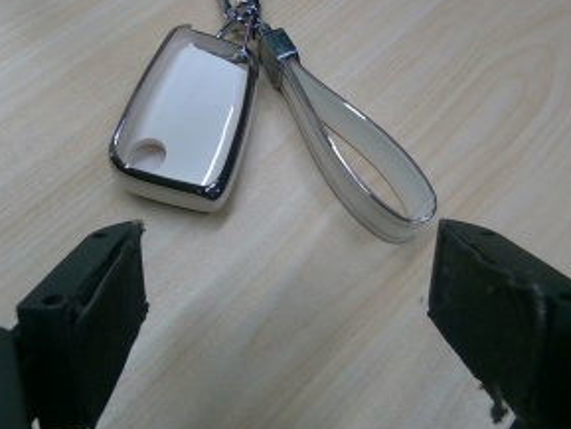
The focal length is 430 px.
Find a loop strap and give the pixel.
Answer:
(360, 165)

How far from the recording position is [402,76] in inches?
6.92

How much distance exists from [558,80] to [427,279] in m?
0.109

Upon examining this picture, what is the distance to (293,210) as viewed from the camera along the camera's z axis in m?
0.147

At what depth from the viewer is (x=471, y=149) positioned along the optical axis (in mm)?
164

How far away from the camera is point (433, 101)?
0.172 m

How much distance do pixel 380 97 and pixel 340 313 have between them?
0.283 ft

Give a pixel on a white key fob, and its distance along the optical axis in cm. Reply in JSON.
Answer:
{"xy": [184, 117], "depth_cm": 14.4}

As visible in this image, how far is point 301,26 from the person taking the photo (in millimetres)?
182

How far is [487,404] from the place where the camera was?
0.419 feet

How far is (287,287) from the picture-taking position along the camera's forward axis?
0.136 meters

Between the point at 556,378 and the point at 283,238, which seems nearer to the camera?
the point at 556,378

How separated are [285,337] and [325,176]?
0.057 metres

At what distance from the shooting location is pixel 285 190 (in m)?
0.150

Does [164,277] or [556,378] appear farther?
[164,277]

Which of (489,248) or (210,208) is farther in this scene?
(210,208)

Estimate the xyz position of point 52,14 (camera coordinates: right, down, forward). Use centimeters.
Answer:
(-9.8, -8.4, 17.2)

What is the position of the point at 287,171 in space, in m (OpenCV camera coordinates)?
(0.000, -0.015, 0.153)
